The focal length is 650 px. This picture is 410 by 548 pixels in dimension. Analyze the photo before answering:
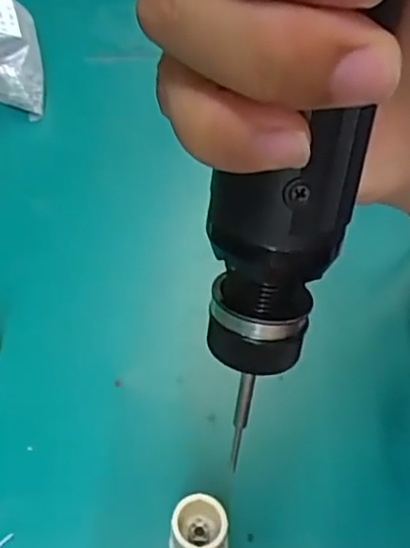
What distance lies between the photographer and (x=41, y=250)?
342mm

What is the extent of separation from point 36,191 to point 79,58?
0.13 meters

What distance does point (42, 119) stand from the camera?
0.41 m

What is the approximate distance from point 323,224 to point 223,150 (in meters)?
0.03

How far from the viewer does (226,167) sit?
129 millimetres

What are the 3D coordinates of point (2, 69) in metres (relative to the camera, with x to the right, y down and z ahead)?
(-0.131, -0.132, 0.404)

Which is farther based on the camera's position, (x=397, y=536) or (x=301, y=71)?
(x=397, y=536)

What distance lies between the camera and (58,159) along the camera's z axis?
38.7cm

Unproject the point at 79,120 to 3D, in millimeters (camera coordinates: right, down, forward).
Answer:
(-81, -98, 406)

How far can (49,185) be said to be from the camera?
0.37m

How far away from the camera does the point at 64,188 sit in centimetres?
37.3

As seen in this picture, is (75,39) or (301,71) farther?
(75,39)

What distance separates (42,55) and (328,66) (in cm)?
37.2

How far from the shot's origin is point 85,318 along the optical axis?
1.057ft

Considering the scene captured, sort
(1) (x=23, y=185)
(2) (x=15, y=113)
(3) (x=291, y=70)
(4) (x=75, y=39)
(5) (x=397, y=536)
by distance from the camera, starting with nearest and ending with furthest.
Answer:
(3) (x=291, y=70) → (5) (x=397, y=536) → (1) (x=23, y=185) → (2) (x=15, y=113) → (4) (x=75, y=39)

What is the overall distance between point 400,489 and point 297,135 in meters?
0.21

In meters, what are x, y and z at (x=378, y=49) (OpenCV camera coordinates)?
(0.030, -0.039, 0.112)

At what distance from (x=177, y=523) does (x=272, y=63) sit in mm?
170

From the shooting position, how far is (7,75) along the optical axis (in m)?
0.40

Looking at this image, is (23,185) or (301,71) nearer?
(301,71)

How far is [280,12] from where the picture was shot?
4.29 inches

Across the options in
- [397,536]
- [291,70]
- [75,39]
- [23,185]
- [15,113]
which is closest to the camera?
[291,70]

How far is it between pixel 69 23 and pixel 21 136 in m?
0.13
